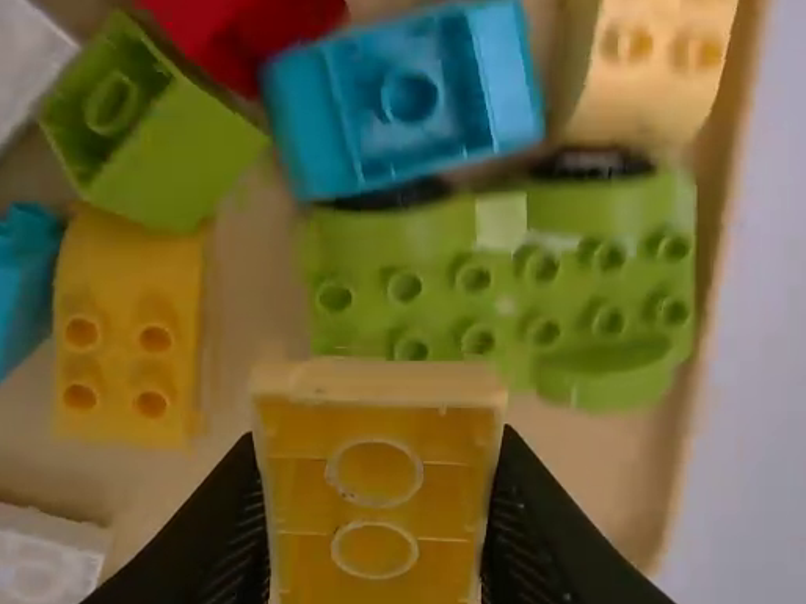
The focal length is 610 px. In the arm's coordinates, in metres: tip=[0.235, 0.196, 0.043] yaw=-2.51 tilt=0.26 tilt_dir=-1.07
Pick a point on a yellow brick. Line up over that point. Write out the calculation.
Yellow brick: pixel (377, 400)
Going straight down, the gripper lands at: (377, 463)
Gap right in the image ≈ 0.000 m
Gap up in the image ≈ 0.020 m
Image right, in the arm's axes = (cos(yaw), sin(yaw)) = (cos(-2.51), sin(-2.51)) = (-0.807, -0.590)
Image up, in the arm's axes = (-sin(yaw), cos(yaw)) = (0.590, -0.807)
Move = gap right × image right + gap up × image up = 0.000 × (-0.807, -0.590) + 0.020 × (0.590, -0.807) = (0.012, -0.016) m
Target = tip + move = (0.235, 0.196) + (0.012, -0.016) = (0.247, 0.180) m
Length of the move = √(0.012² + (-0.016)²) = 0.02000 m
Lined up before moving (within 0.02 m)? 0.02000 ≥ 0.02, so no
